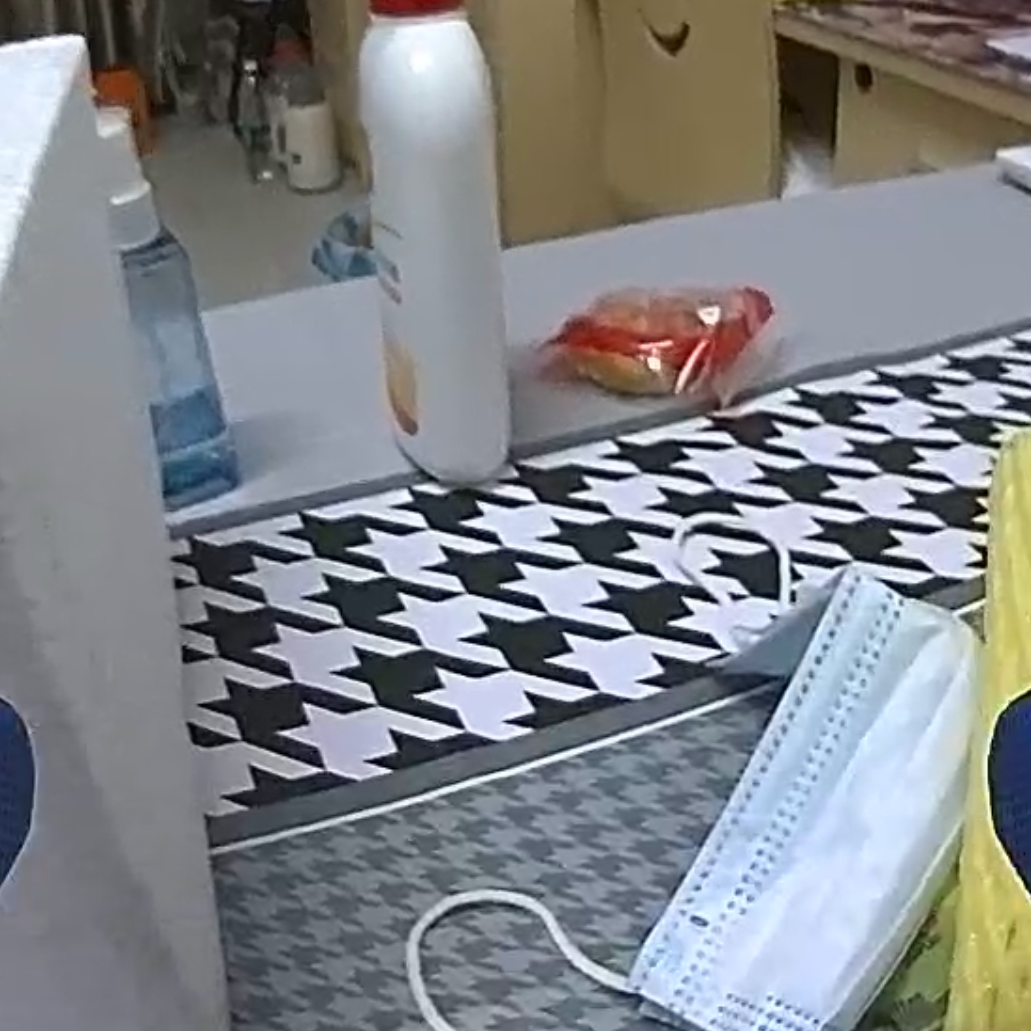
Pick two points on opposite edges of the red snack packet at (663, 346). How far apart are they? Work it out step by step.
Actual size ≈ 7.6 cm
Endpoints: (548, 346), (755, 346)
Apparent size = 755 − 548 = 207 px
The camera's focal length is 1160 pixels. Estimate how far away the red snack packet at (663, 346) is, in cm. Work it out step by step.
Distance = focal length × actual size ÷ apparent size = 1160 × 7.6 ÷ 207 = 42.6 cm
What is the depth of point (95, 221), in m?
0.243
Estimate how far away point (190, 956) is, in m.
0.177
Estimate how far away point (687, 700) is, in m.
0.283
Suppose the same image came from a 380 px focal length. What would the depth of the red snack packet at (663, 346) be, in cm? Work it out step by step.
Distance = focal length × actual size ÷ apparent size = 380 × 7.6 ÷ 207 = 14.0 cm
